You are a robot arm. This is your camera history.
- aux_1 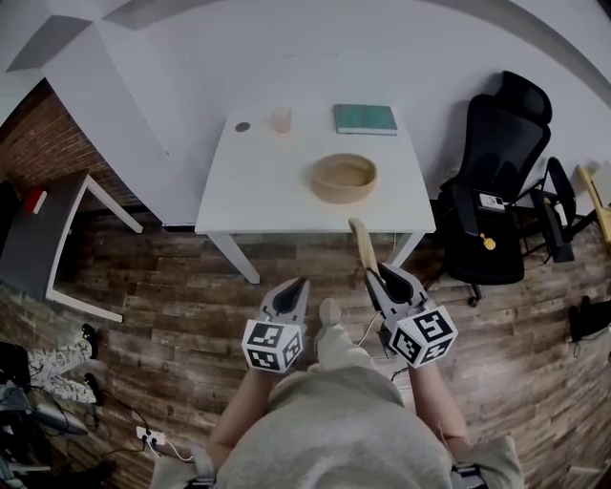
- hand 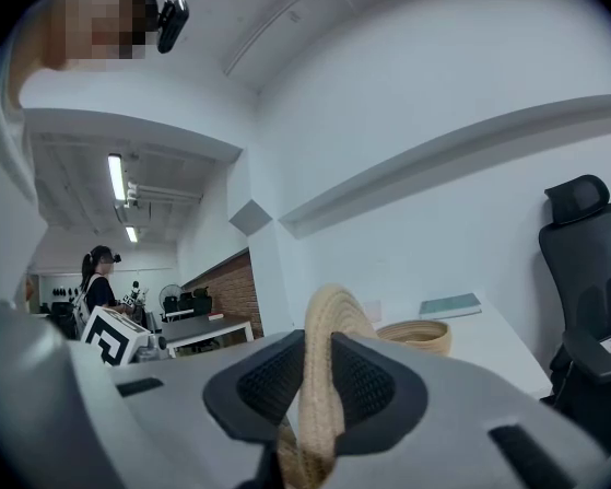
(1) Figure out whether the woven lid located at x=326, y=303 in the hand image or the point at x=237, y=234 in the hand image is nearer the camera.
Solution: The woven lid located at x=326, y=303 in the hand image, I think.
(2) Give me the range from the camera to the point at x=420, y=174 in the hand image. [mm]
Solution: Its depth is about 690 millimeters.
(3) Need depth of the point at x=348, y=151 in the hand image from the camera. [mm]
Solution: It's about 800 millimeters away.
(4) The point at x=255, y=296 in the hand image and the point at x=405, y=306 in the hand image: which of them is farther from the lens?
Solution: I think the point at x=255, y=296 in the hand image.
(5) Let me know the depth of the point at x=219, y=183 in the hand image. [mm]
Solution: That's 2282 millimeters.
